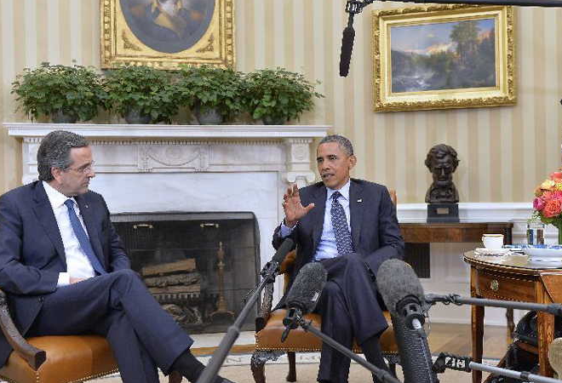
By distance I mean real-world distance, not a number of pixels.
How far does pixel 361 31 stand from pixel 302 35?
1.68 ft

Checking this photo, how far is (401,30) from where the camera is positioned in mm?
5662

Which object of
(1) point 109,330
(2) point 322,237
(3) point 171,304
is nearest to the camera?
(1) point 109,330

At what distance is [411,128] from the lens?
18.8 feet

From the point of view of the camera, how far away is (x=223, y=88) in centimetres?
521

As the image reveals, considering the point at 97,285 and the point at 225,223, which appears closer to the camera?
the point at 97,285

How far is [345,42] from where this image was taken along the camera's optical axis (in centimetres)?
329

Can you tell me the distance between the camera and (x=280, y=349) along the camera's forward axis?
10.5ft

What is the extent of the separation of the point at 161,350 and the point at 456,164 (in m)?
3.39

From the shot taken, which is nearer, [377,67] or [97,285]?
[97,285]

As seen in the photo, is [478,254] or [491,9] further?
[491,9]

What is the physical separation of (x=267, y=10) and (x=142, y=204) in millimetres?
1998

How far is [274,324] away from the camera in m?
3.24

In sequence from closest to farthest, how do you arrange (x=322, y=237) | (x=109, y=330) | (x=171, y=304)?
(x=109, y=330) < (x=322, y=237) < (x=171, y=304)

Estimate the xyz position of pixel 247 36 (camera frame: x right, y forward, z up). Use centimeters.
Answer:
(-29, 572, 134)

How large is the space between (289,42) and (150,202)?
71.9 inches

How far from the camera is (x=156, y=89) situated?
512 cm

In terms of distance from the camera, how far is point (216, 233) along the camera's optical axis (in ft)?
18.0

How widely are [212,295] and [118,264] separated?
2173mm

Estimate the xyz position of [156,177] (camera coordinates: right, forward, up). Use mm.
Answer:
(-1016, 5385, 114)

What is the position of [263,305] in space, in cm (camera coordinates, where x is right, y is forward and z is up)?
(-9, 336, -58)

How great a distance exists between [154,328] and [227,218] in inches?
108

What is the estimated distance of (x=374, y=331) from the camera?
9.87 feet
